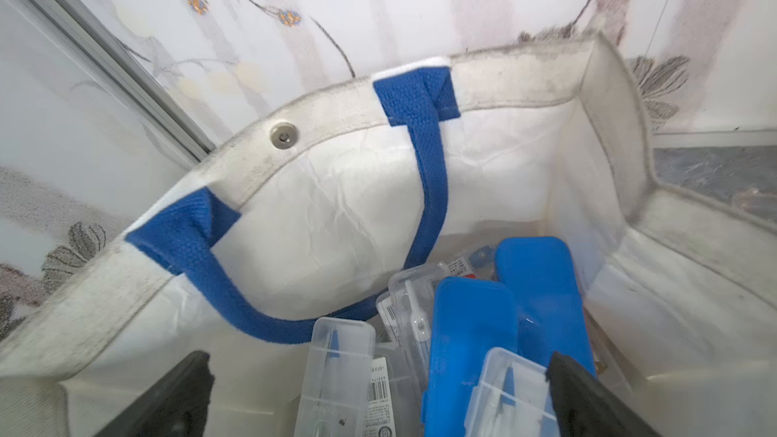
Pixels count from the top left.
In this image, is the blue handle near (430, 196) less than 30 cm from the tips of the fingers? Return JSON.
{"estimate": true}
